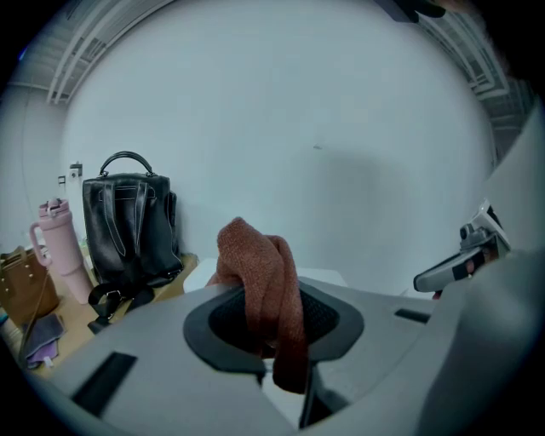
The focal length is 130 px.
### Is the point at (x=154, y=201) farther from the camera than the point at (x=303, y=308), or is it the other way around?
The farther one is the point at (x=154, y=201).

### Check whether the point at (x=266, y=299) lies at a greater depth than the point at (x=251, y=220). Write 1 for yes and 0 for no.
0

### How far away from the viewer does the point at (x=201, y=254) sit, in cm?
The point at (x=201, y=254) sits about 43.0 cm away.

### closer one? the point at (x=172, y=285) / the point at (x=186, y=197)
The point at (x=172, y=285) is nearer.

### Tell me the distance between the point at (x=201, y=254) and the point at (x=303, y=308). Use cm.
Best guess: 45.7 cm.

